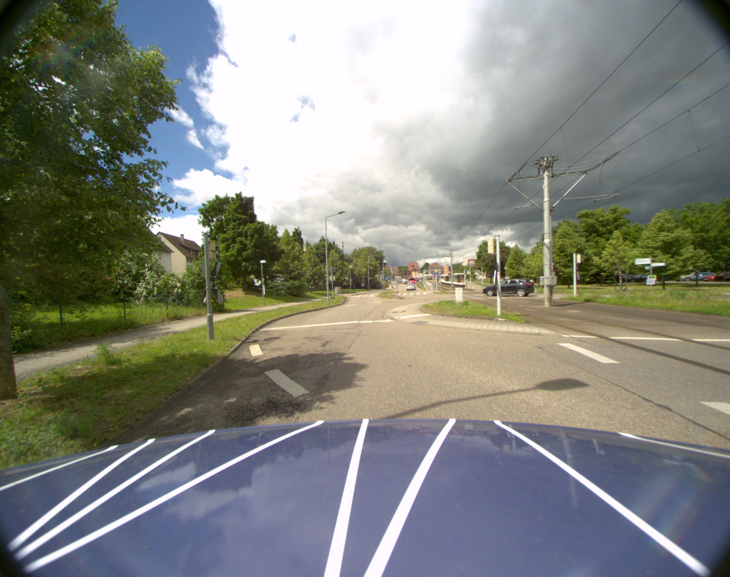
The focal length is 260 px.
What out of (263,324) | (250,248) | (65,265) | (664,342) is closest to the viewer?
(65,265)

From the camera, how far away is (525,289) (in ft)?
76.8

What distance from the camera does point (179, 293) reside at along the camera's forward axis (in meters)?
16.8

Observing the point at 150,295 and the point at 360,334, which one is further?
the point at 150,295

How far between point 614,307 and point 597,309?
3.55ft

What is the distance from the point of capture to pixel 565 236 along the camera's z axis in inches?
1440

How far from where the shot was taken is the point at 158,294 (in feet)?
56.8

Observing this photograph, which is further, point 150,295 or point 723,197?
point 723,197

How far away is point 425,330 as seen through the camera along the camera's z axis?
8845mm

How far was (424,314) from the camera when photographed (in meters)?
13.2

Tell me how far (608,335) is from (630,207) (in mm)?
53784

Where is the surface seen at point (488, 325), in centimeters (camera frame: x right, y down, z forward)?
(420, 118, 884)

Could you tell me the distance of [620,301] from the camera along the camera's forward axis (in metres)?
13.8

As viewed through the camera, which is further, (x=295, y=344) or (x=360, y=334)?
(x=360, y=334)

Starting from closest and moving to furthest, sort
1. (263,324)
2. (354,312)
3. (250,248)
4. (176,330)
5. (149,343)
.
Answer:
(149,343)
(176,330)
(263,324)
(354,312)
(250,248)

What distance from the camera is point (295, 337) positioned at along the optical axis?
922 cm

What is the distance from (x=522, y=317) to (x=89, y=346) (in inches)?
562

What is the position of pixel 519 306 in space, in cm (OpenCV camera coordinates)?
(879, 88, 1472)

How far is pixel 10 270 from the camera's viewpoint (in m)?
3.41

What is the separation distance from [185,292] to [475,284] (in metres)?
50.7

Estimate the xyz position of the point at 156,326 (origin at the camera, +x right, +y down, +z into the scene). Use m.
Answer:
(-9.25, 1.52, 11.28)

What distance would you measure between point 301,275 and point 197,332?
24659mm

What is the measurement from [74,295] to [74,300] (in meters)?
0.18
